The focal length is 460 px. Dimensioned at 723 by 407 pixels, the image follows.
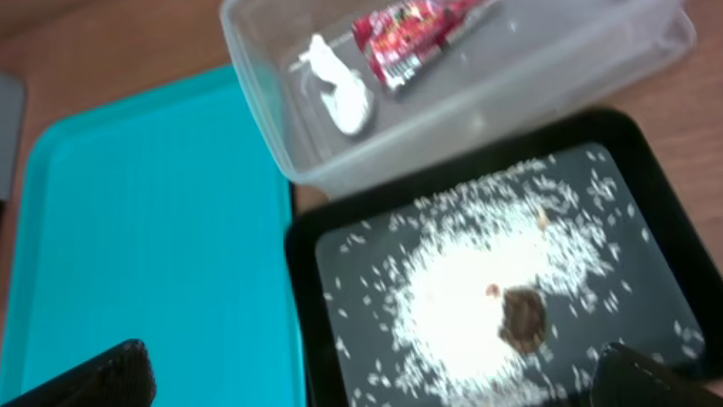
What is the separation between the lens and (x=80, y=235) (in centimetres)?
47.4

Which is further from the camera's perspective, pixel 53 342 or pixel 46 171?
pixel 46 171

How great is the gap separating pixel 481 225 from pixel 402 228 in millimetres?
64

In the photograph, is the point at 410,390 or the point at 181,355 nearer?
the point at 410,390

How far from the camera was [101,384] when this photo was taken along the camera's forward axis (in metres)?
0.079

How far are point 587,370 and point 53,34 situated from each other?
2.298ft

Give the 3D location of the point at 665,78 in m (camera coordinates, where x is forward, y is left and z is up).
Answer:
(0.354, -0.239, 0.098)

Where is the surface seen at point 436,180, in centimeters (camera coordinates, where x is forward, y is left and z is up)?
(36.2, -5.9, 1.9)

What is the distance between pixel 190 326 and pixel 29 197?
0.826 ft

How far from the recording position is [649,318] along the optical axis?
308 mm

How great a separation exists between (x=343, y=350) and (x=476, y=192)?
0.163 metres

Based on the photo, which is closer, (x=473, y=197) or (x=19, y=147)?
(x=473, y=197)

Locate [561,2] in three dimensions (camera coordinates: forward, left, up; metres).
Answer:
(0.392, -0.174, 0.175)

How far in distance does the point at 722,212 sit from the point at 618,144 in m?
0.083

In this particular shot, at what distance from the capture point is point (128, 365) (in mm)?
88

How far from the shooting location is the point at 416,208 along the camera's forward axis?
0.380 meters

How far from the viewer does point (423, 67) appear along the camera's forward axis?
1.347 feet

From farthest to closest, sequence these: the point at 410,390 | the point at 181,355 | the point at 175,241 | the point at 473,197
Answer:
the point at 175,241 → the point at 181,355 → the point at 473,197 → the point at 410,390

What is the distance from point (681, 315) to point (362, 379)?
227 millimetres

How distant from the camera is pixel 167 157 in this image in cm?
47.2

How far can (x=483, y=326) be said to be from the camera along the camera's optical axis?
335 millimetres

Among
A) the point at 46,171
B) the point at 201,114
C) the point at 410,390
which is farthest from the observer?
the point at 46,171

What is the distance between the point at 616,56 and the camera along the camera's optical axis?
34.1 centimetres
